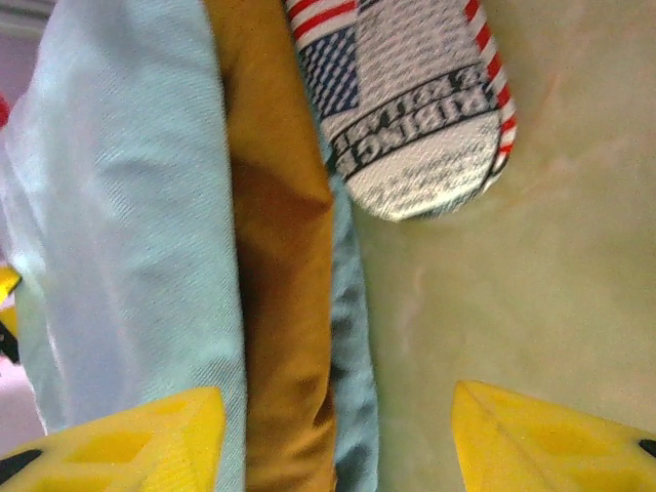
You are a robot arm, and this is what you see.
[request] I need the depth offset of the surface at column 277, row 78 relative to the surface at column 608, row 361, please. (in centimetres) Return JSON.
[reply] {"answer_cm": 3.0}
[request] I need the depth offset of the surface at column 456, row 363 relative to the trousers at column 123, row 205, please. (in centimetres) Return JSON.
[reply] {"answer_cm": 2.6}
[request] I need the depth offset of the red-striped printed label at column 410, row 113 relative to the surface at column 154, row 438, please. (in centimetres) Return JSON.
[reply] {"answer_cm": 5.3}
[request] Which is farther out, the surface at column 14, row 262 or the surface at column 601, row 231? Return JSON.
[reply] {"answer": "surface at column 14, row 262"}
[request] Compute the depth of the surface at column 507, row 122 in camera coordinates. (in centimetres) Return JSON.
[reply] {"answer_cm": 11.3}
